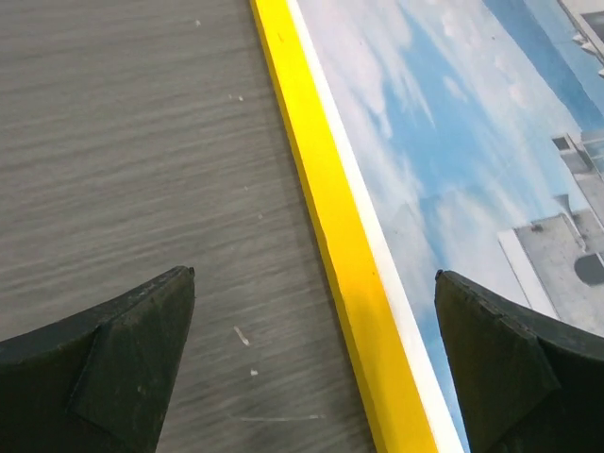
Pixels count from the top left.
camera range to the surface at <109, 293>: 19.8 cm
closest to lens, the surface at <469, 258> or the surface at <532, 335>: the surface at <532, 335>
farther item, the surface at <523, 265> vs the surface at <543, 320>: the surface at <523, 265>
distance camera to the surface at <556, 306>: 19.9 cm
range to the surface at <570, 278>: 20.6 cm
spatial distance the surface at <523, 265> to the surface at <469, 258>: 2.9 cm
